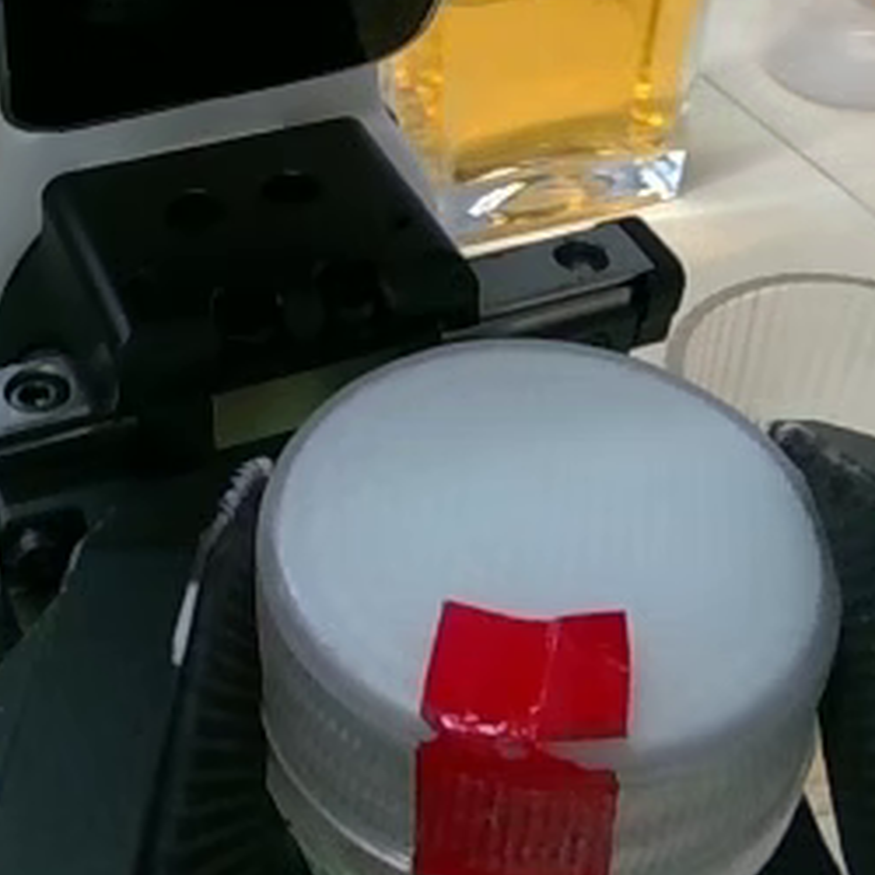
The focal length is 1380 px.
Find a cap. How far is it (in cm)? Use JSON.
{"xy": [547, 593], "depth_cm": 8.1}
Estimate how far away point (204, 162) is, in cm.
13.5
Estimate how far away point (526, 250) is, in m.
0.147
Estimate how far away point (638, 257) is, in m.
0.148
